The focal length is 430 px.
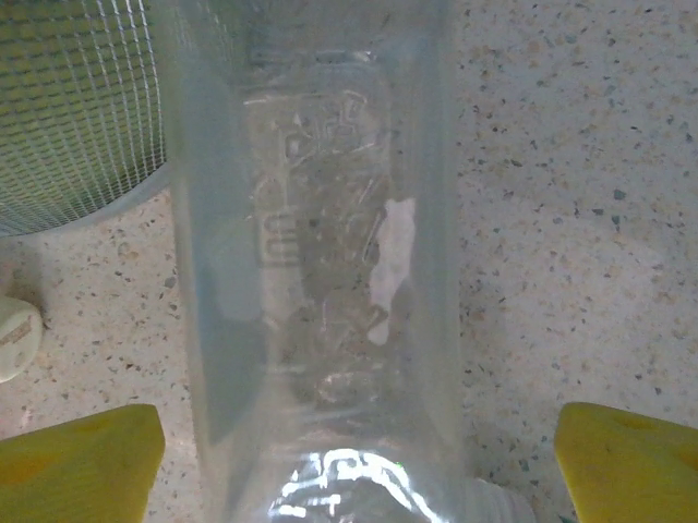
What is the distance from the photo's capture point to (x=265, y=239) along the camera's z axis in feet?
0.537

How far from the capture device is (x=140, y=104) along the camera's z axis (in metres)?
0.115

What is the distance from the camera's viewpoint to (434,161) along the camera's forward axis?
0.510 ft

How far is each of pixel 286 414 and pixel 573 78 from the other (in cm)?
16.1

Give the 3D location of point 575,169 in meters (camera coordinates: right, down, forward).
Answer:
(0.080, -0.034, 0.151)

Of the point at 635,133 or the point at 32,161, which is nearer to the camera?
the point at 32,161

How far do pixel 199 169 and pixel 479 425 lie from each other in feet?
0.472

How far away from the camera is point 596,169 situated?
0.150 meters

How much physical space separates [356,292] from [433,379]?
4.4cm

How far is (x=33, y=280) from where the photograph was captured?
0.573 feet

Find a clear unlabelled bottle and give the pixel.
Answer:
(311, 272)

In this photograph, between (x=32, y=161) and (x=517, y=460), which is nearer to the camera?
(x=32, y=161)

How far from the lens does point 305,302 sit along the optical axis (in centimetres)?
16.4

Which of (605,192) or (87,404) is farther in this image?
(87,404)

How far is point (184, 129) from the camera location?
15.5 centimetres

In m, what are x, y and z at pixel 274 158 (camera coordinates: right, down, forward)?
(-0.029, -0.041, 0.161)

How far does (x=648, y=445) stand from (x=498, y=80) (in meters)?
0.126

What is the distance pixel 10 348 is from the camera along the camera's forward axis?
15.7 centimetres
